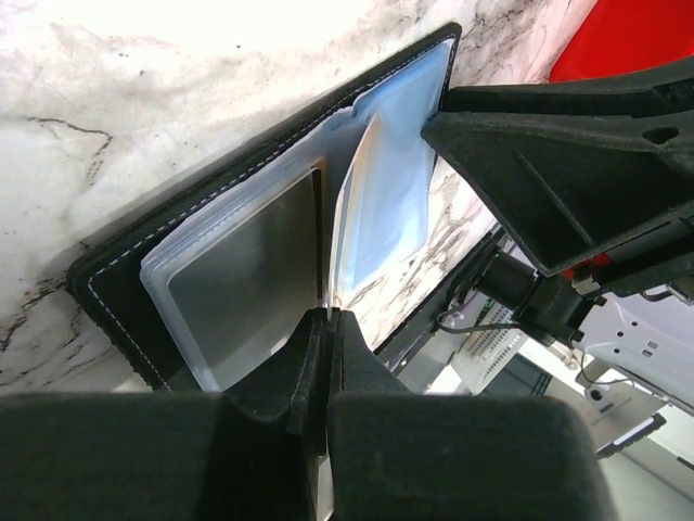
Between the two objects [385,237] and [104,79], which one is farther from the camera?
[385,237]

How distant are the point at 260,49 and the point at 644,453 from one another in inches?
141.74

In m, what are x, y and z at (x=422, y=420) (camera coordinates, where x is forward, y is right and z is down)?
(0.032, 0.005, 0.012)

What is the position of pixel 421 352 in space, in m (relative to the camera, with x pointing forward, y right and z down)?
(0.576, 0.096, 0.117)

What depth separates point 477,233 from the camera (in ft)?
1.483

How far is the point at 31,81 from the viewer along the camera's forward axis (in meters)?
0.065

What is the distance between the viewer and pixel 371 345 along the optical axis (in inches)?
13.39

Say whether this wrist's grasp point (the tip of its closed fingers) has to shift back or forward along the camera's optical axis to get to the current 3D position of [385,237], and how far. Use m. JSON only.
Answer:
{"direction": "forward", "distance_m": 0.050}

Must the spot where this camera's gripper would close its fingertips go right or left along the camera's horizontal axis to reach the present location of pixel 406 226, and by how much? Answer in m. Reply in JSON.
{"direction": "right", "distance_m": 0.034}

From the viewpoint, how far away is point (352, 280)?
7.50 inches

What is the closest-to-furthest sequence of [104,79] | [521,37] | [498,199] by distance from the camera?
[104,79] < [498,199] < [521,37]

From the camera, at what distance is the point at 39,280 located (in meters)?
0.083

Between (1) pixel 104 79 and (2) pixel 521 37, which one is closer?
(1) pixel 104 79

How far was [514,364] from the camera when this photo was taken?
2947 mm

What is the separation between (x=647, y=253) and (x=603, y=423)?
893 mm

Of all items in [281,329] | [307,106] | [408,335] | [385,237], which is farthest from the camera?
[408,335]

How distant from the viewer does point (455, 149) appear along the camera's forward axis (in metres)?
0.172

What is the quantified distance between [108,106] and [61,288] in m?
0.039

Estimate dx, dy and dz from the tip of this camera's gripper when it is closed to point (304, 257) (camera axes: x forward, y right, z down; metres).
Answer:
(-0.005, -0.009, -0.022)

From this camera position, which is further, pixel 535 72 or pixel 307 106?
pixel 535 72

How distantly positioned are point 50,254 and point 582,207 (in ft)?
0.555

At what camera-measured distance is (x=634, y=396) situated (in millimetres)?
883

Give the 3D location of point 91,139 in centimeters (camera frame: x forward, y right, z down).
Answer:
(7.7, -4.7, -2.3)

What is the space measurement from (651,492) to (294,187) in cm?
367.0

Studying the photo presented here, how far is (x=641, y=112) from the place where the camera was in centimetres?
16.1

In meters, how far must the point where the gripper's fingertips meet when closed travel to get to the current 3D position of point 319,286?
0.019
